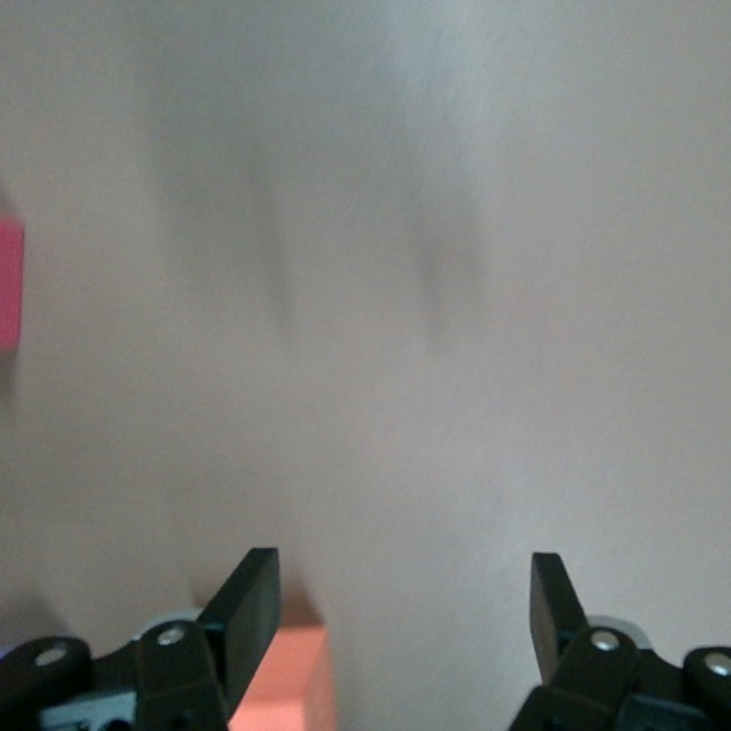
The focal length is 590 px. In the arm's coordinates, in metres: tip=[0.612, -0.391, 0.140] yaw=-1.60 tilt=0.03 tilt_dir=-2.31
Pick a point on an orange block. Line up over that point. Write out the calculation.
Orange block: pixel (290, 696)
Where the gripper would land: (415, 460)
Gap right in the image ≈ -0.058 m
Gap up in the image ≈ -0.096 m
Image right, in the arm's axes = (cos(yaw), sin(yaw)) = (cos(-1.60), sin(-1.60)) = (-0.029, -1.000)
Image up, in the arm's axes = (-sin(yaw), cos(yaw)) = (1.000, -0.029)
Move = gap right * image right + gap up * image up = -0.058 * (-0.029, -1.000) + (-0.096) * (1.000, -0.029) = (-0.094, 0.061) m
New position = tip + move = (0.612, -0.391) + (-0.094, 0.061) = (0.518, -0.330) m
Distance to move = sqrt((-0.094)^2 + 0.061^2) = 0.112 m
Lined up before the move (within 0.02 m)? 0.112 >= 0.02, so no
